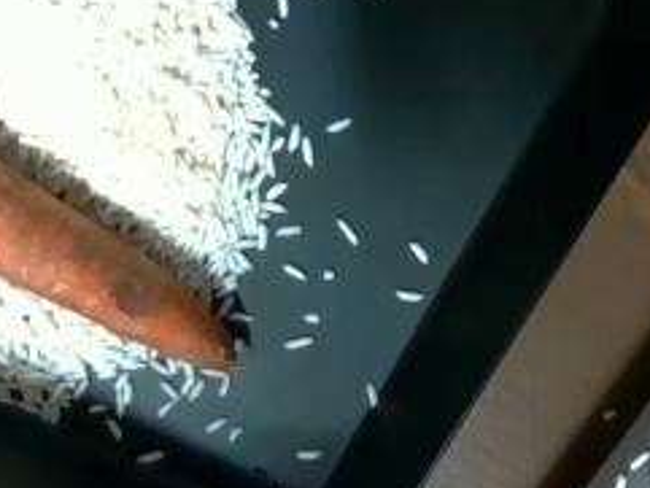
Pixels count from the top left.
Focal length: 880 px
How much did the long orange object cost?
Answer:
Can't tell from the photo
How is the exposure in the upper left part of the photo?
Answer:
It is overexposed, with the brightest area washed out to white.
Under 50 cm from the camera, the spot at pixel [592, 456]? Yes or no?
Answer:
yes
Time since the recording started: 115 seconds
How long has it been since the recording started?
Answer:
It has been 115 seconds since the recording started.
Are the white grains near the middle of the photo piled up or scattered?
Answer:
Scattered loosely
